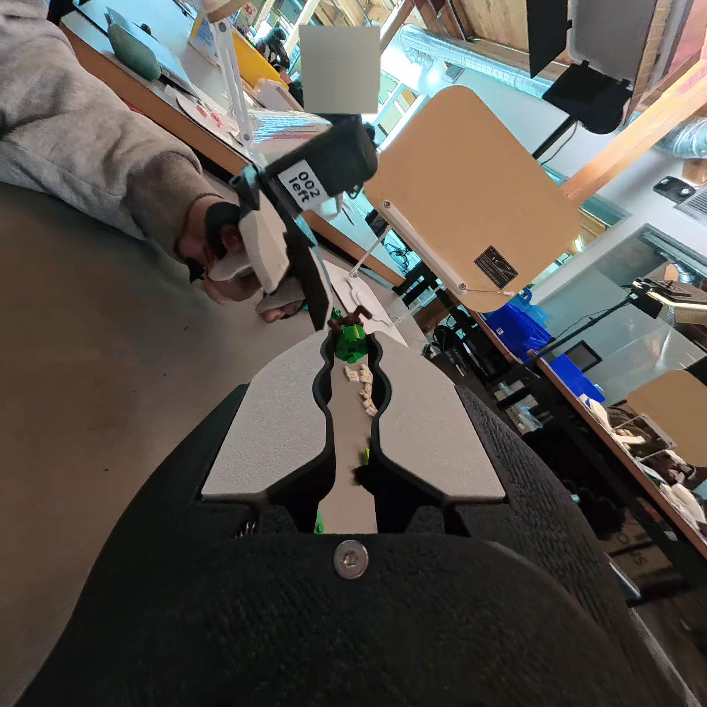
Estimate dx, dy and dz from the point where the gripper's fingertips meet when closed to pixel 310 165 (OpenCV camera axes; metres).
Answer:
(-0.035, -0.148, 0.101)

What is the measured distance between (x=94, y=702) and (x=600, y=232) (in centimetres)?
478.5

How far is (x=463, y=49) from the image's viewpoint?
424.6 cm

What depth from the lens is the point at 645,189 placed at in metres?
3.142

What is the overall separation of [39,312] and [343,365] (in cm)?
28.8

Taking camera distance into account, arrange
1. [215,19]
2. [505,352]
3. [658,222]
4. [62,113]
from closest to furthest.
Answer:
[62,113] < [215,19] < [505,352] < [658,222]

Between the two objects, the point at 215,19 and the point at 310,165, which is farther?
the point at 215,19

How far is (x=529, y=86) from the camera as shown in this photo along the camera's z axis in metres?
3.462

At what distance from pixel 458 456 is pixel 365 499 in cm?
23.4

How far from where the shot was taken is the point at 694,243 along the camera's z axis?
2.852 m

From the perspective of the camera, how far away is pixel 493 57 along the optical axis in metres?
3.964

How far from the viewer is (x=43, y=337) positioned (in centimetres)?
17.9

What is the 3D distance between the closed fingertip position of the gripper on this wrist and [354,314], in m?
0.011

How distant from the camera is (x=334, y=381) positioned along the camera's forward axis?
0.364 meters

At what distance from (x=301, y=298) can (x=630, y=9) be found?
767 millimetres

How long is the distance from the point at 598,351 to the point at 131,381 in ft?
13.582

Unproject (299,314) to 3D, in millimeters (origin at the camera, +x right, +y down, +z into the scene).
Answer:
(-75, -54, 411)

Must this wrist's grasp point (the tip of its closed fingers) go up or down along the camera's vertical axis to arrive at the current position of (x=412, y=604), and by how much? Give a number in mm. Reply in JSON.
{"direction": "down", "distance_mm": 46}

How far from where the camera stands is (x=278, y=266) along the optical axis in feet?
0.544

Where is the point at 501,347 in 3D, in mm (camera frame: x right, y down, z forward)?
(833, -36, 1671)

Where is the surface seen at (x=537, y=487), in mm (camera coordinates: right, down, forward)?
(40, 29, 65)

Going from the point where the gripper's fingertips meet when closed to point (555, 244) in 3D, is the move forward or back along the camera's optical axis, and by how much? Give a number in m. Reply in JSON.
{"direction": "forward", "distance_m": 0.359}

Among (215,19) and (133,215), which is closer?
(133,215)

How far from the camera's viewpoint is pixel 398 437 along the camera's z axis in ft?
0.253

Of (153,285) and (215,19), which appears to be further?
(215,19)

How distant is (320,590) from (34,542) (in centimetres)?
16.1

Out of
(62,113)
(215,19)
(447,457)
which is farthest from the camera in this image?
(215,19)
